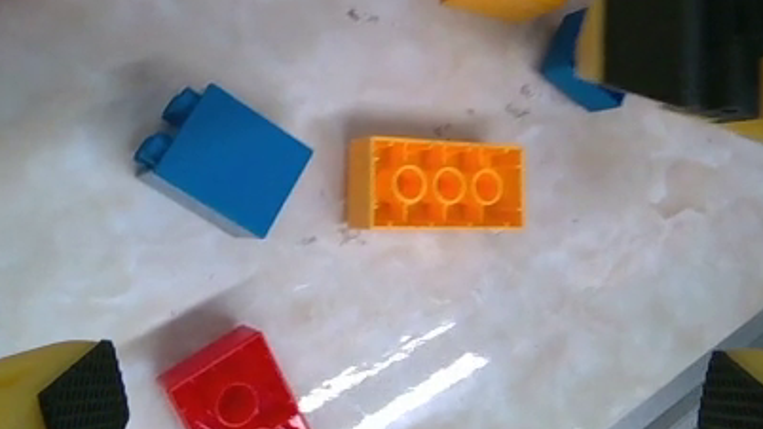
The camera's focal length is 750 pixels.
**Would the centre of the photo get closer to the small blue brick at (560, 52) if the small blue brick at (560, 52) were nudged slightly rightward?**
no

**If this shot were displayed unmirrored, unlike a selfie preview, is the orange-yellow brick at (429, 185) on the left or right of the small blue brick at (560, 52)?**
left

